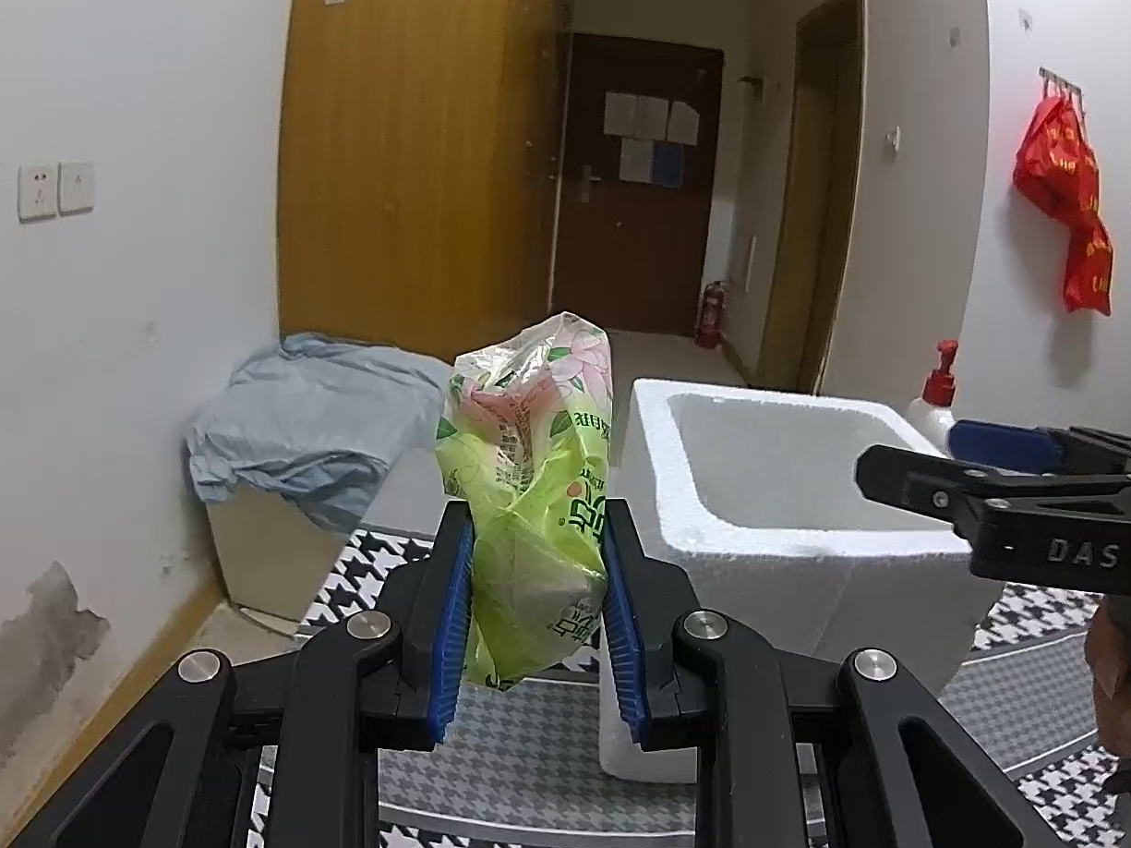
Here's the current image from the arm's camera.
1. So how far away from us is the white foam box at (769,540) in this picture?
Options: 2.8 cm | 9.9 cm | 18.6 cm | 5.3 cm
18.6 cm
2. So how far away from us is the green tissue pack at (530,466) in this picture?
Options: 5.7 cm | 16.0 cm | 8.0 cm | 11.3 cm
11.3 cm
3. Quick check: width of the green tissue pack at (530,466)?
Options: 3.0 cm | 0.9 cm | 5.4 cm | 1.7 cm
3.0 cm
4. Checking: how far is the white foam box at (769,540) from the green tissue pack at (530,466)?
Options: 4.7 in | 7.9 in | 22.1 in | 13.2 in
4.7 in
